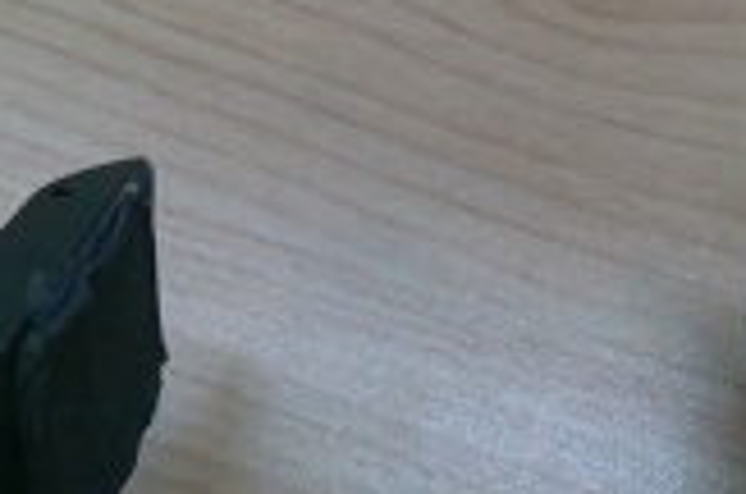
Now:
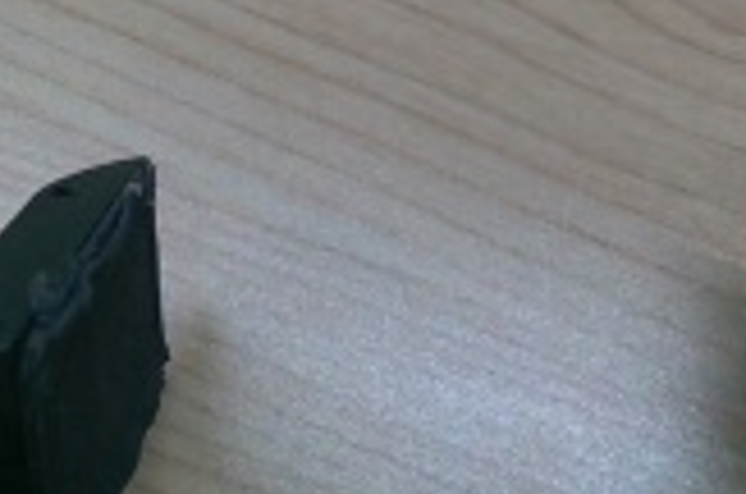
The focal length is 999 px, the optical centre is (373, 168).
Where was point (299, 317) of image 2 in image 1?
[198, 289]
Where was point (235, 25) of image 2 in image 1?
[145, 33]
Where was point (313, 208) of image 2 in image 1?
[212, 191]
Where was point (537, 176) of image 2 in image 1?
[416, 152]
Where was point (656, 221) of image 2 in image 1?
[524, 187]
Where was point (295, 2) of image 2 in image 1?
[199, 10]
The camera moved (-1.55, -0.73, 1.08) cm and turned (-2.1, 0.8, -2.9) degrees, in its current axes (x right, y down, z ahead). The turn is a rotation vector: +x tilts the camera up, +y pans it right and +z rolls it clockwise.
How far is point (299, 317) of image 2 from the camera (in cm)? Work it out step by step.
Match in image 1: (198, 289)
Lens distortion: small
Corrected for the turn = (198, 289) rotated by (2.1, -0.8, 2.9) degrees = (179, 243)
Disparity in x = 179 - 299 = -120 px
Pixels from centre = 179 - 373 = -194 px
Depth = (focal length * move right - pixels from centre * move ahead) / disparity = (999 * (-1.55) - (-194) * 1.08) / (-120) = (-1548.45 - (-209.52)) / (-120) = -1338.93 / (-120) = 11.2 cm
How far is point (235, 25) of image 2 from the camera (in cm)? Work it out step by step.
Match in image 1: (145, 33)
Lens distortion: small
Corrected for the turn = (145, 33) rotated by (2.1, -0.8, 2.9) degrees = (137, -17)
Disparity in x = 137 - 235 = -98 px
Pixels from centre = 137 - 373 = -236 px
Depth = (focal length * move right - pixels from centre * move ahead) / disparity = (999 * (-1.55) - (-236) * 1.08) / (-98) = (-1548.45 - (-254.88)) / (-98) = -1293.57 / (-98) = 13.2 cm
